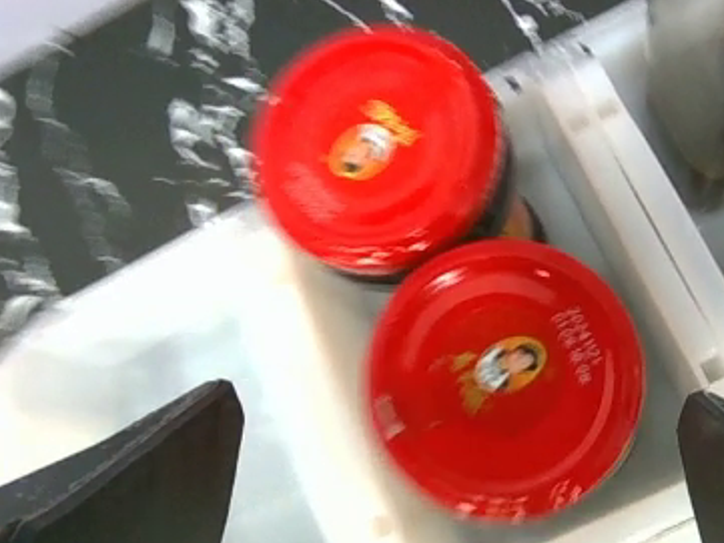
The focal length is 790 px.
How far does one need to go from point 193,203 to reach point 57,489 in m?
0.292

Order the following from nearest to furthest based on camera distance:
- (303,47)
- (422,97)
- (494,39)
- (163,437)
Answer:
(163,437)
(422,97)
(494,39)
(303,47)

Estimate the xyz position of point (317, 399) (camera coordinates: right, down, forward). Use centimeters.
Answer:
(-1.4, 4.1, 25.4)

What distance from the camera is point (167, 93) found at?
0.402 metres

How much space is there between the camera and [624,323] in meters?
0.172

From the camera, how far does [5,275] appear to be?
1.335ft

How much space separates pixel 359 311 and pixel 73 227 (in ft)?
0.617

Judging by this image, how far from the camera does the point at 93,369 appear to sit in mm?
355

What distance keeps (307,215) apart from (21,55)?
301mm

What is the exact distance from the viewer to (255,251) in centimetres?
27.5

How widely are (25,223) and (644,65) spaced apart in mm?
302

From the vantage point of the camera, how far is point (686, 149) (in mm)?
265

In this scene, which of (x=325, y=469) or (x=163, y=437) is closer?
(x=163, y=437)

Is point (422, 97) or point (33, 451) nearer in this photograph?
point (422, 97)

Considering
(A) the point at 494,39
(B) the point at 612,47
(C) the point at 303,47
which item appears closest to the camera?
(B) the point at 612,47

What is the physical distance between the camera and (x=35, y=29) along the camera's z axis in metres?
0.425

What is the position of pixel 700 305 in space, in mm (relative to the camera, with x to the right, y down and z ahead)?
(100, 10, 222)

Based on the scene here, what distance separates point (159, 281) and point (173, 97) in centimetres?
11.6

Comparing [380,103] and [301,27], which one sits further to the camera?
[301,27]

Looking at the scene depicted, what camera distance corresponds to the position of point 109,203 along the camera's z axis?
397 mm

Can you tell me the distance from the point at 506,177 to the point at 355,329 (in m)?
0.089

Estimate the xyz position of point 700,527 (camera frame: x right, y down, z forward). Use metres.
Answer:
(0.059, 0.045, 0.130)

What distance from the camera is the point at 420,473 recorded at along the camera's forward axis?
0.178m
